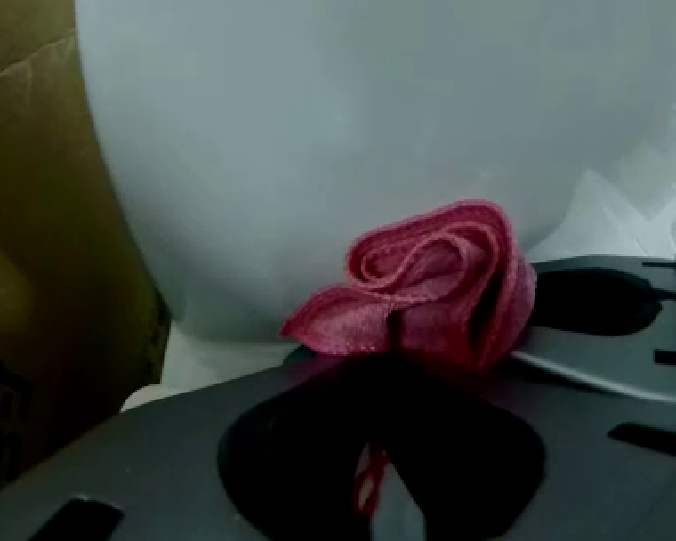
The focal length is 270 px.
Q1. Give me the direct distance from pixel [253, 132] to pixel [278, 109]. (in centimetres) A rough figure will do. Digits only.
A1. 2

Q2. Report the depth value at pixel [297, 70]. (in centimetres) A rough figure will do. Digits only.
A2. 13

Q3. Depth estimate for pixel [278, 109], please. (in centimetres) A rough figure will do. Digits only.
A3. 14

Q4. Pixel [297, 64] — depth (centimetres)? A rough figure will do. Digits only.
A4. 13

